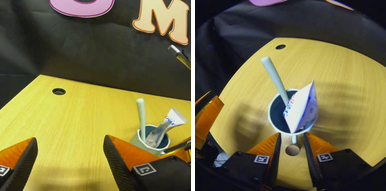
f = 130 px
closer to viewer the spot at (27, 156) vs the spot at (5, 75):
spot at (27, 156)
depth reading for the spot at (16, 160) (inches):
3.2
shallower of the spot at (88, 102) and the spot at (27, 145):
spot at (27, 145)
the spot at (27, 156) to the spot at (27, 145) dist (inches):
0.7
